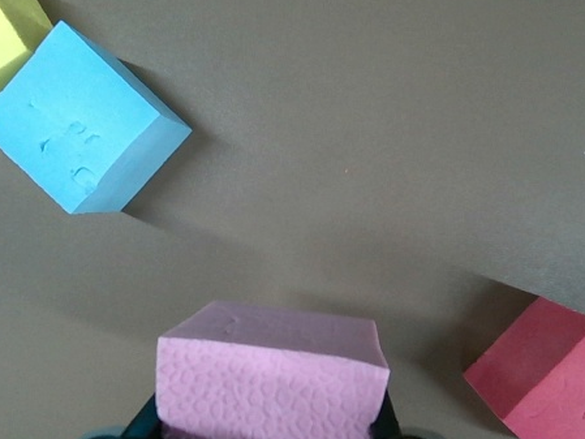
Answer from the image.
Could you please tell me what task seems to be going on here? The gripper seems to be picking up or moving colored blocks on a grey surface.
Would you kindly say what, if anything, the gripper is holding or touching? The gripper appears to be holding a light purple-pink block with a textured side.
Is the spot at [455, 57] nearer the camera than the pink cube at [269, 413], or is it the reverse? I'd say the pink cube at [269, 413].
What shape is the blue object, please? Roughly a cube
